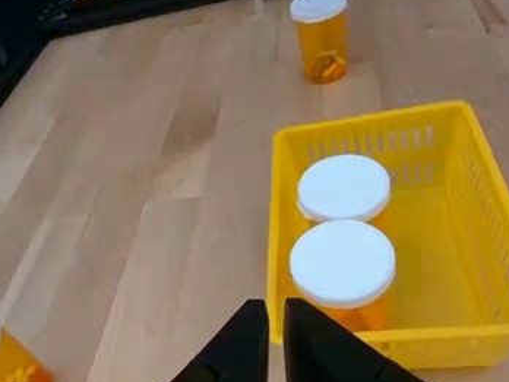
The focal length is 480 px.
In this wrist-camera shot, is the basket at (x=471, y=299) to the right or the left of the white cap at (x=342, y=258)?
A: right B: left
A
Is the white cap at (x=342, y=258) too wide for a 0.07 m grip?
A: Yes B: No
B
